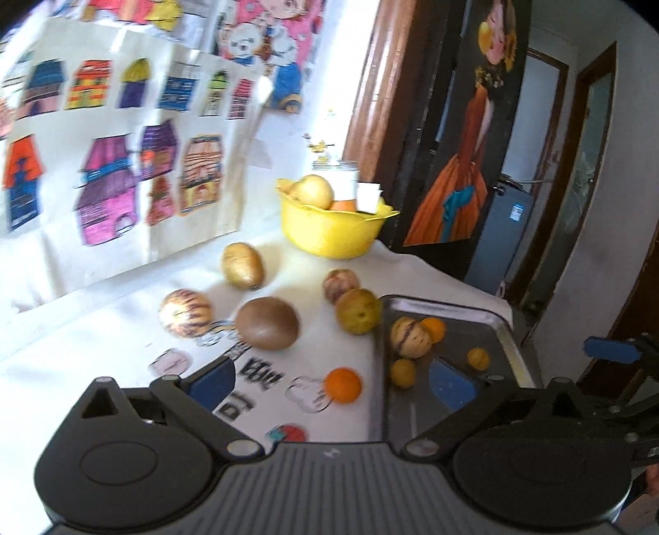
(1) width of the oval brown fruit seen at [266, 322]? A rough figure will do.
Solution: Width-wise, the oval brown fruit seen at [266, 322] comes in at 6 centimeters.
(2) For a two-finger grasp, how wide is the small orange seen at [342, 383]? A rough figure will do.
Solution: The small orange seen at [342, 383] is roughly 3 centimeters across.
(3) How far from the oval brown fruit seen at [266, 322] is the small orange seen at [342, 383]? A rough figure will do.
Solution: Measured point to point, the small orange seen at [342, 383] and the oval brown fruit seen at [266, 322] are 9 centimeters apart.
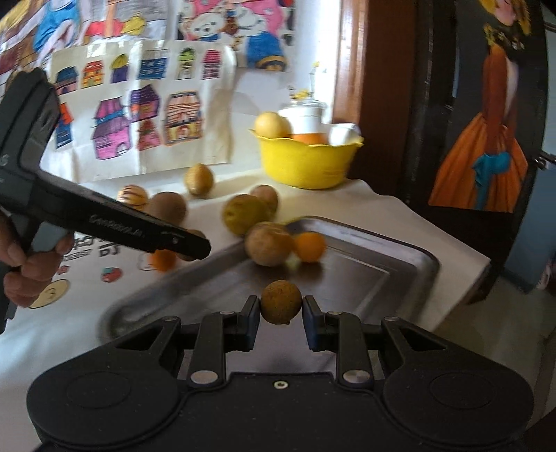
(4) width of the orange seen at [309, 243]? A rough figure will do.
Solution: Width-wise, the orange seen at [309, 243] comes in at 3 centimeters.
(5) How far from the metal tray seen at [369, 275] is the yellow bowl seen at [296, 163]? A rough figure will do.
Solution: Measured point to point, the yellow bowl seen at [296, 163] and the metal tray seen at [369, 275] are 24 centimeters apart.
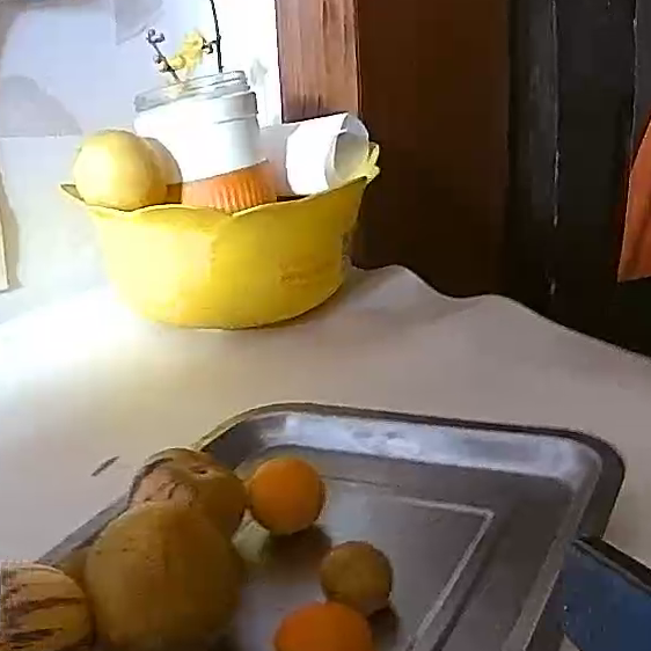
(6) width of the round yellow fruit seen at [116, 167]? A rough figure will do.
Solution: Width-wise, the round yellow fruit seen at [116, 167] comes in at 6 centimeters.
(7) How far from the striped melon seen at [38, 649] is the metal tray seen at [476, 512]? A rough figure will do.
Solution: Measured point to point, the metal tray seen at [476, 512] and the striped melon seen at [38, 649] are 19 centimeters apart.
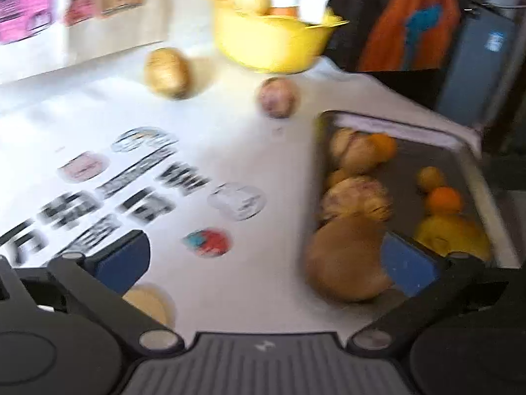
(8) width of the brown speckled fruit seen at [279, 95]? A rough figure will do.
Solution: Width-wise, the brown speckled fruit seen at [279, 95] comes in at 5 centimeters.
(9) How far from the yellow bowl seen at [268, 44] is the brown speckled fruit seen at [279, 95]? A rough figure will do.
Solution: Measured point to point, the brown speckled fruit seen at [279, 95] and the yellow bowl seen at [268, 44] are 12 centimeters apart.
